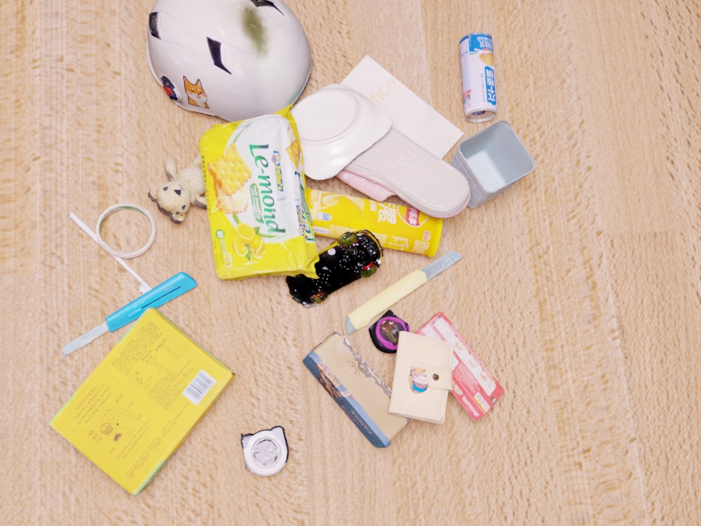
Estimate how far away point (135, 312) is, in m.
0.979
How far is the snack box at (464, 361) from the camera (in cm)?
98.2
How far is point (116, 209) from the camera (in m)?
1.003
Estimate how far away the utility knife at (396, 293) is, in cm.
102.3
